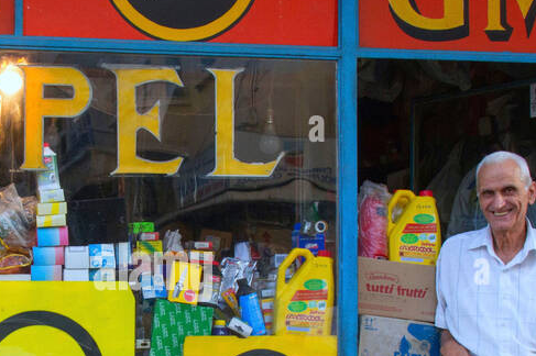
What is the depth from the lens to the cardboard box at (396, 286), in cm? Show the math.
Opposite edges: (358, 290), (435, 290)
Actual span across the line of sight ≈ 34.4 cm
Span in pixels = 435 - 358 = 77 px
Focal length ≈ 1060 px
Depth = focal length · actual span / span in pixels = 1060 · 34.4 / 77 = 473.6 cm
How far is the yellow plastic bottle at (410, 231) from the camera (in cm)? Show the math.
Opposite edges: (410, 190), (410, 262)
Actual span across the line of sight ≈ 32.4 cm
Span in pixels = 262 - 190 = 72 px
Depth = focal length · actual span / span in pixels = 1060 · 32.4 / 72 = 477.0 cm
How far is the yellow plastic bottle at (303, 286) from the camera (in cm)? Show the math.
Opposite edges: (307, 249), (303, 335)
Actual span across the line of sight ≈ 37.6 cm
Span in pixels = √((307 - 303)² + (335 - 249)²) = 86 px
Depth = focal length · actual span / span in pixels = 1060 · 37.6 / 86 = 463.4 cm
